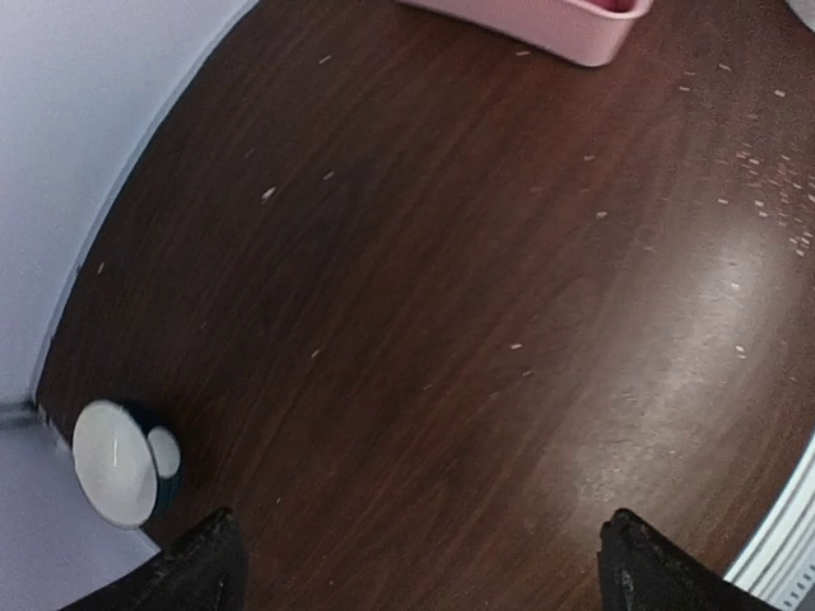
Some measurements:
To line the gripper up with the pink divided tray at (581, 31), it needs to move 12.0 centimeters to the right.
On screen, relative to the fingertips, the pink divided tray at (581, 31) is higher.
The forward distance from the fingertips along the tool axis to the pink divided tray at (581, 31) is 26.5 centimeters.
